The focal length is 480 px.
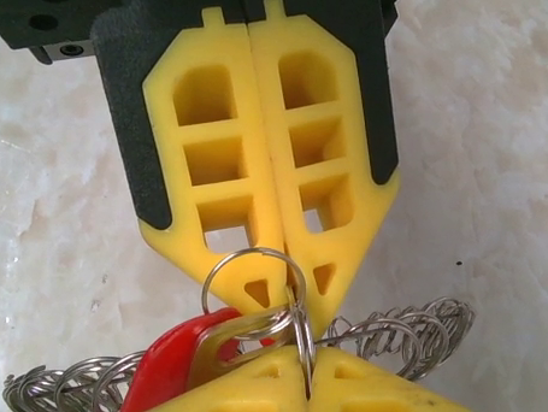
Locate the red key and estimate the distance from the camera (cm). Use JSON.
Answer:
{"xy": [169, 365], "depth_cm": 9.2}

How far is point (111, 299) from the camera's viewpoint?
279 mm

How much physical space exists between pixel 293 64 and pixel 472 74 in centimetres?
36.2

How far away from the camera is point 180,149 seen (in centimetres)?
8.3

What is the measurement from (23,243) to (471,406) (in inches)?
11.43

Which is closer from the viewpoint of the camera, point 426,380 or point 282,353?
point 282,353

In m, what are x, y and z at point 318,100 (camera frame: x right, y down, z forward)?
(0.009, -0.021, 0.094)

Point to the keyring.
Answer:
(416, 329)

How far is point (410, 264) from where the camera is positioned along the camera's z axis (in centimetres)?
32.2

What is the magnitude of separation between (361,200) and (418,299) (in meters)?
0.25

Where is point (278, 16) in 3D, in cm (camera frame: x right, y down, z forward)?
(0.1, -3.4, 8.3)

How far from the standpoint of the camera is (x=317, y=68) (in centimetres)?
8.8

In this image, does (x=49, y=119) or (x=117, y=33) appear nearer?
(x=117, y=33)

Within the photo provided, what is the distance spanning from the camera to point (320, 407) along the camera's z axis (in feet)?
0.23

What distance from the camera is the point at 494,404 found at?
0.982ft

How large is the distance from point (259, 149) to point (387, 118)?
0.03 meters

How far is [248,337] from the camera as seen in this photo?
9.1 centimetres

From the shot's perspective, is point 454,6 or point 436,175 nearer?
point 436,175

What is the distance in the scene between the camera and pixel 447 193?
0.35 m
